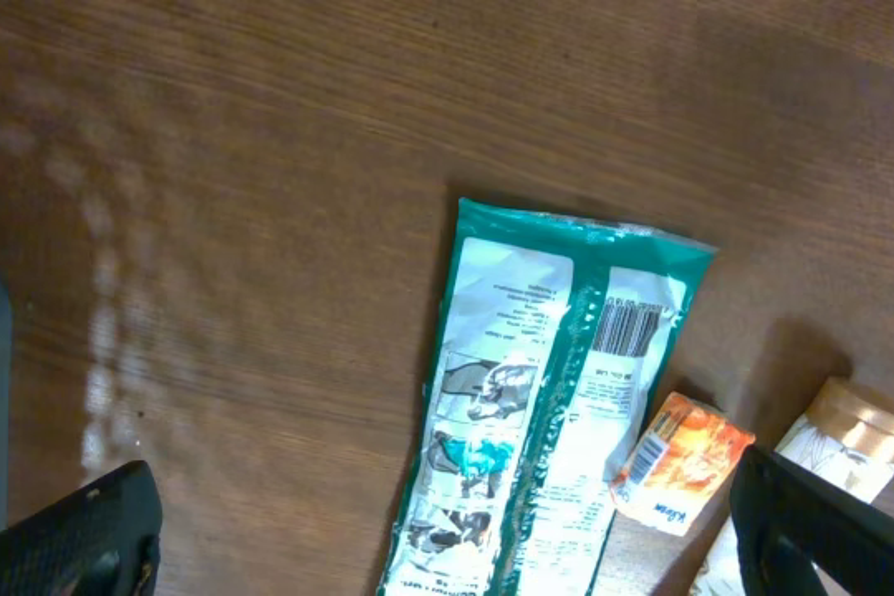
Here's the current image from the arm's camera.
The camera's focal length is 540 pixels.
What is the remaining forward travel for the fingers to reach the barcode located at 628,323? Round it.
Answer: 18 cm
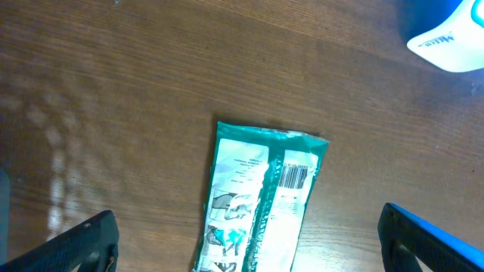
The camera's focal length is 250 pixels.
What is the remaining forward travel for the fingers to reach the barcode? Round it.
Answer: 19 cm
